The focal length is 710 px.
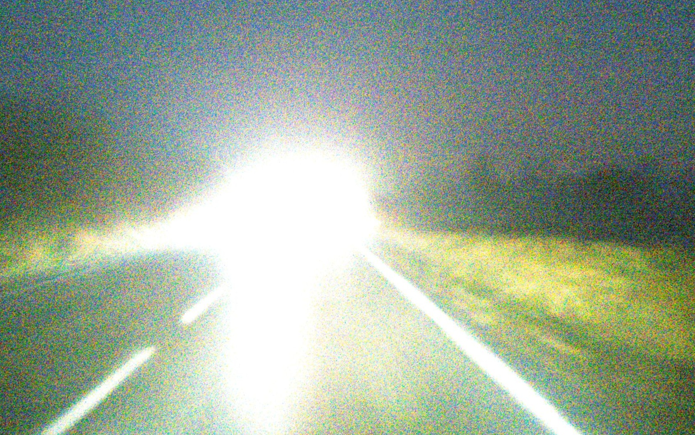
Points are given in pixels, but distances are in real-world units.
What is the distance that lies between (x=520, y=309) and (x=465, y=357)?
5019 mm

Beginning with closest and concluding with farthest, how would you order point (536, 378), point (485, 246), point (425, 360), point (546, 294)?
point (536, 378), point (425, 360), point (546, 294), point (485, 246)

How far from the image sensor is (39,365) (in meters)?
6.82

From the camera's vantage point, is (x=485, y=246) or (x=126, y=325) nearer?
(x=126, y=325)

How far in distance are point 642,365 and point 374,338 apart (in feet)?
10.3

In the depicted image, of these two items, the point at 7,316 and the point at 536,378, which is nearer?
the point at 536,378

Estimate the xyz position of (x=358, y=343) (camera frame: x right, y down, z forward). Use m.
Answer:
(0.13, 1.38, 8.21)

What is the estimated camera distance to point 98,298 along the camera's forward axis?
12.0 metres

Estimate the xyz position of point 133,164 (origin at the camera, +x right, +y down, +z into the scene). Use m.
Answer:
(-11.74, -2.79, 38.76)

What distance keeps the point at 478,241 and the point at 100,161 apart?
18.2 m

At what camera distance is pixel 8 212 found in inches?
919

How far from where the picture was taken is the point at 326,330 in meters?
9.14

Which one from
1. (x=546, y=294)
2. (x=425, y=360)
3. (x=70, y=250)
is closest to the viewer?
(x=425, y=360)

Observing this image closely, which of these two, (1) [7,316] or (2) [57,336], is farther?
(1) [7,316]

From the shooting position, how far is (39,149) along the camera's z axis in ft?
80.9

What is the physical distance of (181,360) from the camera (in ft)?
23.4

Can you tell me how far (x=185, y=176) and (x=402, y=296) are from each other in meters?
39.0

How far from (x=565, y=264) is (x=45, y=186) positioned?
19145 millimetres

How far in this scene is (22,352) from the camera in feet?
24.6

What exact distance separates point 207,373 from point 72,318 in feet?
12.5

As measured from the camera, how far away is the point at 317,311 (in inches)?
422

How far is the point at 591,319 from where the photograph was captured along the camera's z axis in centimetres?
1151

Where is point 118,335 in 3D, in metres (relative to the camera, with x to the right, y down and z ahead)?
(-2.74, 1.34, 8.47)
